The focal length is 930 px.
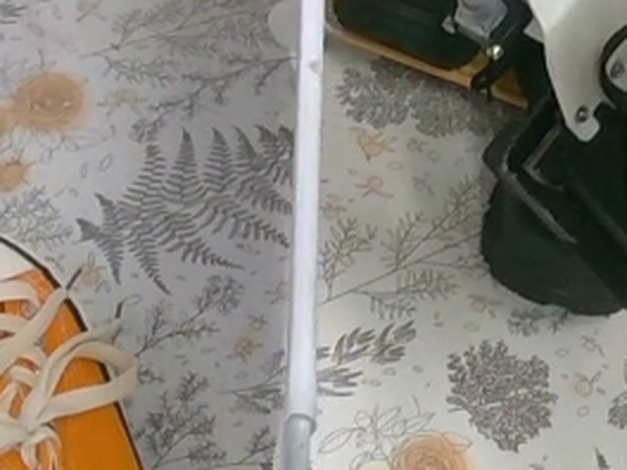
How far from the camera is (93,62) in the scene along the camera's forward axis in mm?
588

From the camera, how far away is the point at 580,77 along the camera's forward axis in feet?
1.066

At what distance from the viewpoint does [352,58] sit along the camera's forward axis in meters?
0.599

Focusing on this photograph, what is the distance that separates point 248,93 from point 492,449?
26.2cm

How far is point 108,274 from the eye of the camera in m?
0.510

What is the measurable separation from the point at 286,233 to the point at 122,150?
0.361ft

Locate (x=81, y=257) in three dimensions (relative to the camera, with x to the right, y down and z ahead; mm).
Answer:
(-128, 13, 515)

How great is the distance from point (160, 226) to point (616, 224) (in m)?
0.268

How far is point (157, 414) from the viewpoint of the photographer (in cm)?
46.8

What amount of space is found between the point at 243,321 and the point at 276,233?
59mm

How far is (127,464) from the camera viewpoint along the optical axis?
1.365 feet

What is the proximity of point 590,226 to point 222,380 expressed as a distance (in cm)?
21.0

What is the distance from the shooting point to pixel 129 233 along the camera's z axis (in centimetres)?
52.5

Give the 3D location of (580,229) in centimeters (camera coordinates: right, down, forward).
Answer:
(10.5, -0.2, 36.5)

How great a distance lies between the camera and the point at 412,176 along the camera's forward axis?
554 millimetres

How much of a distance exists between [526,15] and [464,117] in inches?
10.24

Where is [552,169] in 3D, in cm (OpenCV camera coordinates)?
(8.8, -2.3, 34.5)

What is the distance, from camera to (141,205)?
0.535 metres
